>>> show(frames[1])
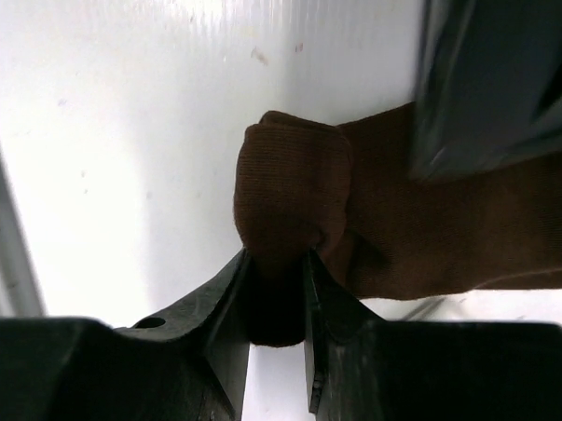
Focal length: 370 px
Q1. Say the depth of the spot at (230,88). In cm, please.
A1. 14.0

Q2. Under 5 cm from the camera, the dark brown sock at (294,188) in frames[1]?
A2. no

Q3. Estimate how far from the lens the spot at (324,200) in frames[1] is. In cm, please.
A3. 12.9

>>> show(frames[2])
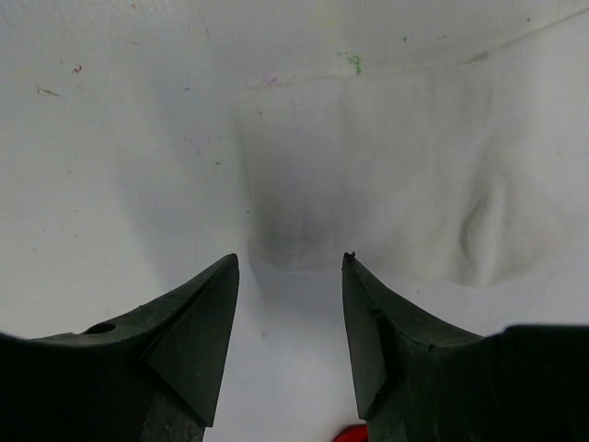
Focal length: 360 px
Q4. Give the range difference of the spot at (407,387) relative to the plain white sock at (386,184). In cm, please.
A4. -9.4

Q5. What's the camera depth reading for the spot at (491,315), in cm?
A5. 20.1

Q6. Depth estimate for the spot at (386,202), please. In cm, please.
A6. 15.7

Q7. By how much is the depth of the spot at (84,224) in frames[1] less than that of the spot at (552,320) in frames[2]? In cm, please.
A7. 4.2

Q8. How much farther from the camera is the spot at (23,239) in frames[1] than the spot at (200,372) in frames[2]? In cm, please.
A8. 7.3

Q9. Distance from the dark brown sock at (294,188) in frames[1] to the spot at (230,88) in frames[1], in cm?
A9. 4.8

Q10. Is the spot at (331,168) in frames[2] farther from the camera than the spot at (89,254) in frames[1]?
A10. no

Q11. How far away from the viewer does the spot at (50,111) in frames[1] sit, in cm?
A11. 14.7

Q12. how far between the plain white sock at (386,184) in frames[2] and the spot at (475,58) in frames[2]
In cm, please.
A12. 5.6

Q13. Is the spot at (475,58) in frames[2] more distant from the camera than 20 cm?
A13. no

